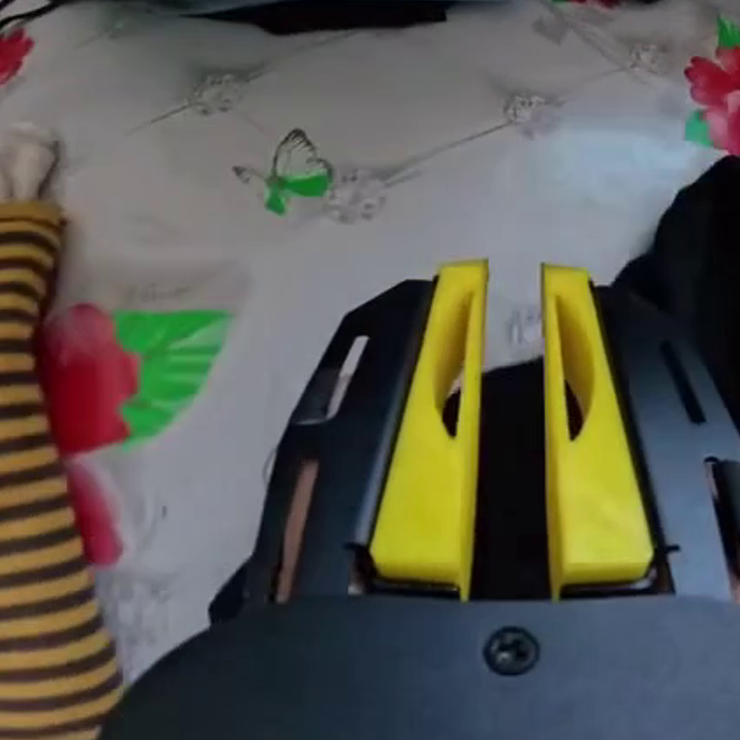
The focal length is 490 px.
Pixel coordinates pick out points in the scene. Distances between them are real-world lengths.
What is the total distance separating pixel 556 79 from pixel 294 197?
8.57 inches

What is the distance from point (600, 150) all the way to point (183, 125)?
0.995 feet

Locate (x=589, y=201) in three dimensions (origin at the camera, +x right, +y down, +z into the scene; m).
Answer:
(0.143, -0.111, 0.290)

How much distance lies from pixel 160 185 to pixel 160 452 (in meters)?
0.170

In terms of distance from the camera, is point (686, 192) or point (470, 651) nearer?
point (470, 651)

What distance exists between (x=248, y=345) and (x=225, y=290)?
37mm

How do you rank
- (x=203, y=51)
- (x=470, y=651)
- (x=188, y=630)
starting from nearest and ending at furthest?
1. (x=470, y=651)
2. (x=188, y=630)
3. (x=203, y=51)

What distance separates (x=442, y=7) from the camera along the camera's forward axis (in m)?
0.323

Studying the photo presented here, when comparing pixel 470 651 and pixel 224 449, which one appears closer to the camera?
pixel 470 651

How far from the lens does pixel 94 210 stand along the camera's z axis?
0.314 metres

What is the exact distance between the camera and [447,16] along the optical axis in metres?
0.330

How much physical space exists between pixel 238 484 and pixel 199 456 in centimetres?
2.7

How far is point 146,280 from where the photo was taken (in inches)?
11.83

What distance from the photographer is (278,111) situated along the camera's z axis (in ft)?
1.049

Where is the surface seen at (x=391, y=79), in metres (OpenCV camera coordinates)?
(0.005, -0.208, 0.320)

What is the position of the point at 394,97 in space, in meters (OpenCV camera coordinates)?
(0.009, -0.190, 0.316)

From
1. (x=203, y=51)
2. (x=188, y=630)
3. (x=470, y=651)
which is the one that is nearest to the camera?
(x=470, y=651)

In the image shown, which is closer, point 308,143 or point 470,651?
point 470,651

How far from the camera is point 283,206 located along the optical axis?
0.999 ft

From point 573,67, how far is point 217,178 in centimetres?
28.3

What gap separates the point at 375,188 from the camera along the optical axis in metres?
0.303

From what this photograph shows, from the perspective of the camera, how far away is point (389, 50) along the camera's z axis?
32.6 centimetres

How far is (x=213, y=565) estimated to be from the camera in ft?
0.881
